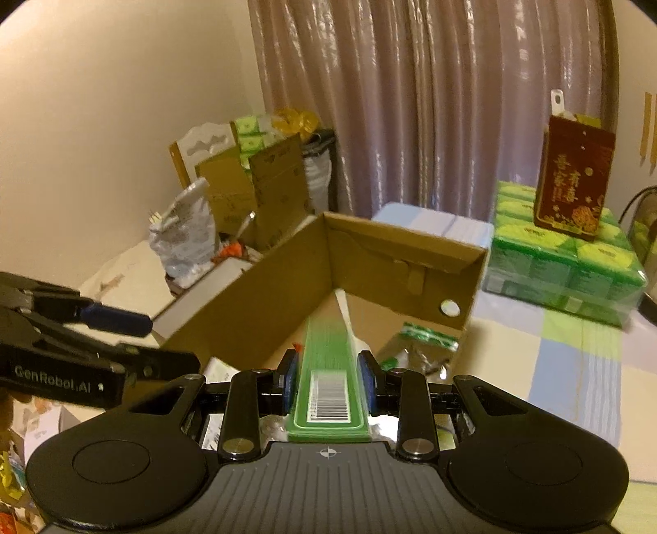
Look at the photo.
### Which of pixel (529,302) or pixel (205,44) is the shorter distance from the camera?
pixel (529,302)

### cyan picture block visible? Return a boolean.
false

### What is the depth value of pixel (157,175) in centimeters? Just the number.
133.8

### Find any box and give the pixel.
(254,299)

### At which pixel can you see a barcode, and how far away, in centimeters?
(329,394), 10.8 centimetres

